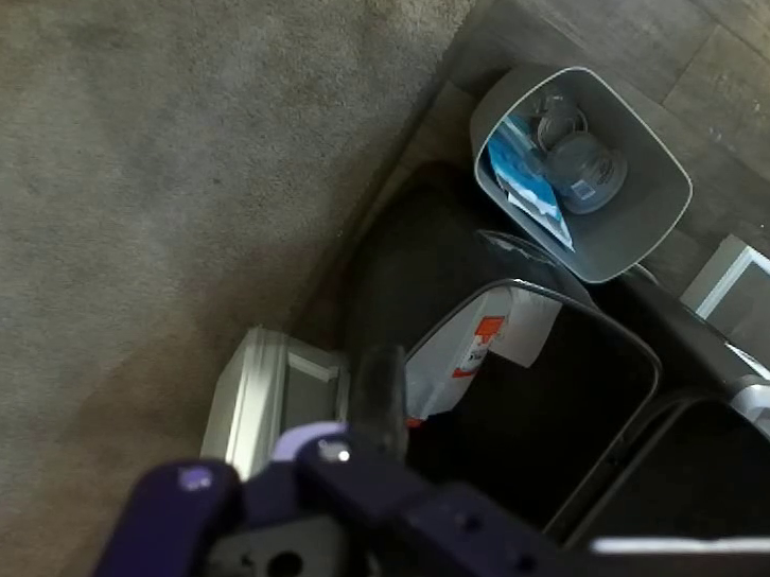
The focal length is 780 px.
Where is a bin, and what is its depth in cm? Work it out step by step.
Location: (619, 233)
Opposite edges: (516, 224), (631, 109)
Span in pixels = sqrt((631 - 516)^2 + (224 - 109)^2) = 163 px
Physical span: about 22.0 cm
Depth = focal length * physical span / span in pixels = 780 * 22.0 / 163 = 105.3 cm
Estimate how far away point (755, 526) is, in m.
0.72
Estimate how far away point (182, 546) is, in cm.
9.3
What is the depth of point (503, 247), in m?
0.88
